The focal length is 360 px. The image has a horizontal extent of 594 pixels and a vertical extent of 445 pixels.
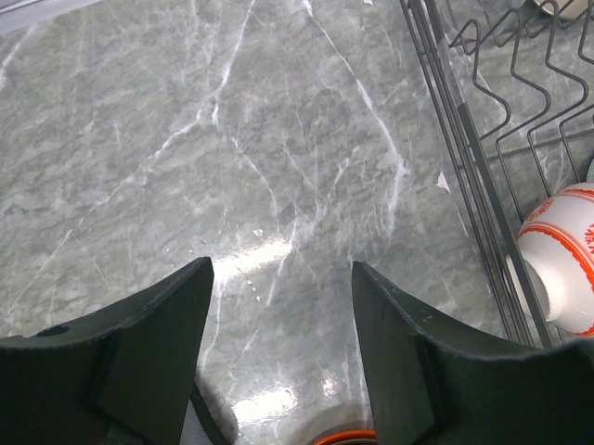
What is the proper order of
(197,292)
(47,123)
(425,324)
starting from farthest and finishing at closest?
1. (47,123)
2. (197,292)
3. (425,324)

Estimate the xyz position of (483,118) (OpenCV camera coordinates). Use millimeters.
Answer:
(178, -102, 343)

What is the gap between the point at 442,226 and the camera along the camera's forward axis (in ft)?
1.10

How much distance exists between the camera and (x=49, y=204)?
0.34 metres

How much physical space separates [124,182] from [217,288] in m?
0.13

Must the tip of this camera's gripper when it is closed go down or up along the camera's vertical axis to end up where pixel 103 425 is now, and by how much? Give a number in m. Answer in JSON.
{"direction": "down", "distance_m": 0.022}

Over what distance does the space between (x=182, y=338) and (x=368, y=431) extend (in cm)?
25.4

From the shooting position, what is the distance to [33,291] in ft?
1.09

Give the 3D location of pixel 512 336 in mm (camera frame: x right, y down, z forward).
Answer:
(196, 100, 324)

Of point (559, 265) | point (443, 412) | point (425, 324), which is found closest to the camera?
point (443, 412)

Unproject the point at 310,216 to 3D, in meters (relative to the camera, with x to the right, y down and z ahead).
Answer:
(0.014, -0.008, 0.336)

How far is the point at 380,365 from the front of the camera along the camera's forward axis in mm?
102

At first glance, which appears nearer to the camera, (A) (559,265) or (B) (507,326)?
(A) (559,265)

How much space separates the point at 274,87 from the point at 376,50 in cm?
10.6

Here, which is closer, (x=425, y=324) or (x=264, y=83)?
(x=425, y=324)

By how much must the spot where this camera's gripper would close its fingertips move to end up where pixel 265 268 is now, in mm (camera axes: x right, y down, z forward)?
(-21, 22, 183)

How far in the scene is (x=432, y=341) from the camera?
0.07m

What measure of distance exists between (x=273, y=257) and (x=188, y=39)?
0.752 ft

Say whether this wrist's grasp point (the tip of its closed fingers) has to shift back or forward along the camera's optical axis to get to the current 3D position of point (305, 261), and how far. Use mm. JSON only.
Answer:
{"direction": "forward", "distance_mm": 184}

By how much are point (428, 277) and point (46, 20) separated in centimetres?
44.7

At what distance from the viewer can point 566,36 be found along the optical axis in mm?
349

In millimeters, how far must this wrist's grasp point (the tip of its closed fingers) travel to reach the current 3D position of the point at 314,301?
189

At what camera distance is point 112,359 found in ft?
0.23

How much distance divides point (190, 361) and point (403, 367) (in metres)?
0.07

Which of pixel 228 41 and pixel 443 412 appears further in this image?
pixel 228 41

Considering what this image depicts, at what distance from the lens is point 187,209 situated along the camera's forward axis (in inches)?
13.33

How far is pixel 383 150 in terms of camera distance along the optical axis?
1.120 feet
